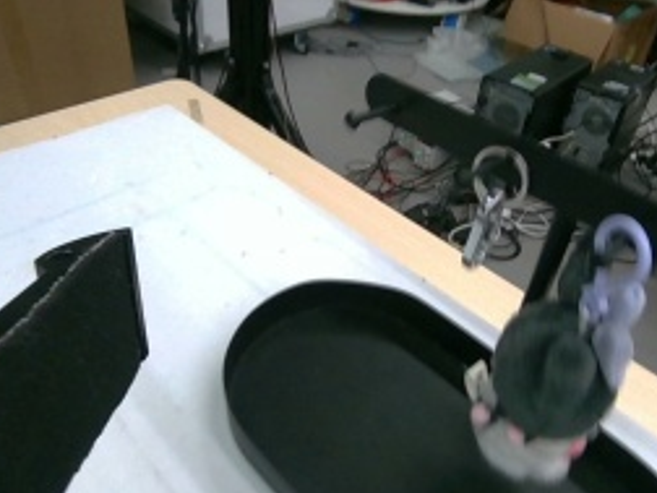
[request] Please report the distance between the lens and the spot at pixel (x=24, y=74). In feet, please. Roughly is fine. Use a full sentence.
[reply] The estimated depth of the spot at pixel (x=24, y=74) from the camera is 6 ft.
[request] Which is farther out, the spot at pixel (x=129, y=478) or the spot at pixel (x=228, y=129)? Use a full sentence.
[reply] Comparing the spot at pixel (x=228, y=129) and the spot at pixel (x=129, y=478), the more distant object is the spot at pixel (x=228, y=129).
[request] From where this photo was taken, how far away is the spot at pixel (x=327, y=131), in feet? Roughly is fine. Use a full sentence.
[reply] The spot at pixel (x=327, y=131) is at a depth of 7 ft.
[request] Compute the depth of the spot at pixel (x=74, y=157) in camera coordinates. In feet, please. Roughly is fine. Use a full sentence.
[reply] From the viewpoint of this photo, the spot at pixel (x=74, y=157) is 2 ft away.
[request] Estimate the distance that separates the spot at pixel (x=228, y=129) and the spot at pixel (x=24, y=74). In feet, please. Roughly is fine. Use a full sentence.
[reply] The estimated distance from the spot at pixel (x=24, y=74) to the spot at pixel (x=228, y=129) is 5 ft.
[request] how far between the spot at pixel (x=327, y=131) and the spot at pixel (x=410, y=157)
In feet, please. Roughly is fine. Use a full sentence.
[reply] As the crow flies, the spot at pixel (x=327, y=131) to the spot at pixel (x=410, y=157) is 1 ft.
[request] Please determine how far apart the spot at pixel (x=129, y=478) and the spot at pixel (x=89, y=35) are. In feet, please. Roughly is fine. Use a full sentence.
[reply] Going straight from the spot at pixel (x=129, y=478) to the spot at pixel (x=89, y=35) covers 6 ft.
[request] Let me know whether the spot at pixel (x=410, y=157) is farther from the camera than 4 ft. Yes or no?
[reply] Yes.
